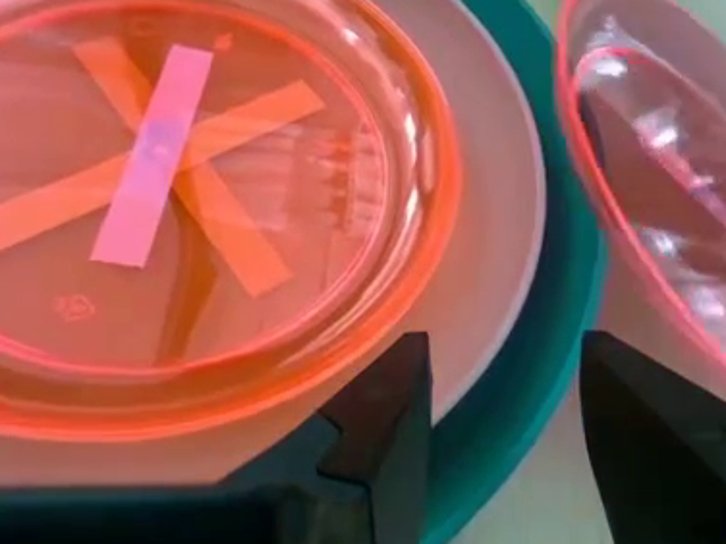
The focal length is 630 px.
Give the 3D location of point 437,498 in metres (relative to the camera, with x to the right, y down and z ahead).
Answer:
(0.014, 0.043, 0.119)

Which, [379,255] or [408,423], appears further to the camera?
[379,255]

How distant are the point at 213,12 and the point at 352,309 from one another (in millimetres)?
102

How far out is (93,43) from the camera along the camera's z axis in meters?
0.184

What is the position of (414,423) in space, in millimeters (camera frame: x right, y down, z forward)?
(7, 20, 82)

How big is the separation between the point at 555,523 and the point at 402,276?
0.251ft

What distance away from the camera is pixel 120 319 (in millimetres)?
154

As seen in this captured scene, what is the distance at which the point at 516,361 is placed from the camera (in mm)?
137

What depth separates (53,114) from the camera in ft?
0.574

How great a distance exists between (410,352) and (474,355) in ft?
0.135

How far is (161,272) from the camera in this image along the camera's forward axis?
0.162 m

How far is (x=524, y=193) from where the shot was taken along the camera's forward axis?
0.507ft

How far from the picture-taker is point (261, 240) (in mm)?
167

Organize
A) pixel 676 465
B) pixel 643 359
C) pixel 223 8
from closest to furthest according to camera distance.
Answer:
pixel 676 465
pixel 643 359
pixel 223 8

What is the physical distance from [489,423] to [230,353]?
6.1 centimetres

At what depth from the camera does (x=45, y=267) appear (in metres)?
0.158

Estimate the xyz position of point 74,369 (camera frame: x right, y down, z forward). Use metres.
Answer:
(-0.062, 0.021, 0.144)

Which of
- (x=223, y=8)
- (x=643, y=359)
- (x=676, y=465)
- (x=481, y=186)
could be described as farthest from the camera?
(x=223, y=8)

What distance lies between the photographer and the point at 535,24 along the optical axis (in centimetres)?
17.8

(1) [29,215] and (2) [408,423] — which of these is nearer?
(2) [408,423]

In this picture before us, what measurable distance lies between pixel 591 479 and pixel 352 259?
89mm

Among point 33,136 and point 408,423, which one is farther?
point 33,136
